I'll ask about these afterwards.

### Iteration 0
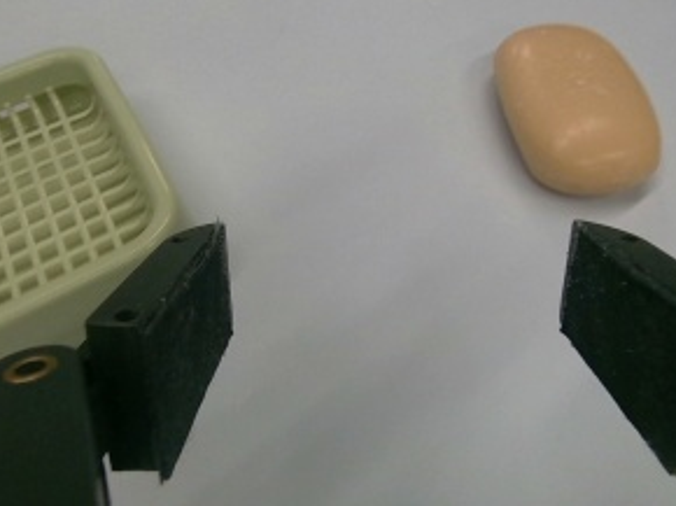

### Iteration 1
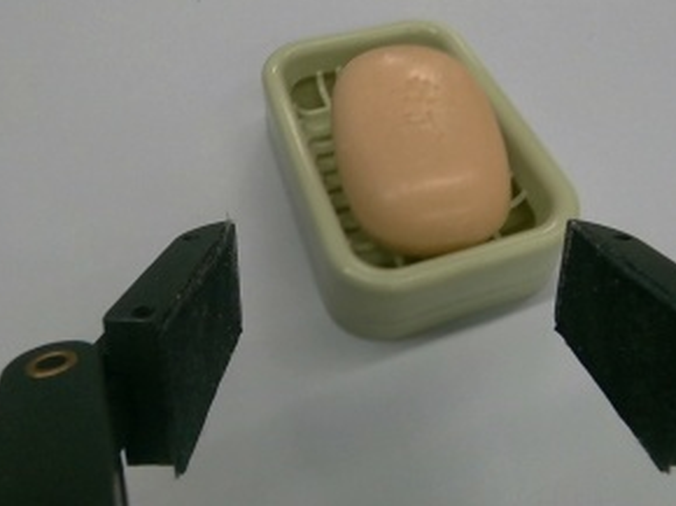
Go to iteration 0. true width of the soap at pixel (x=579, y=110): 5.6 centimetres.
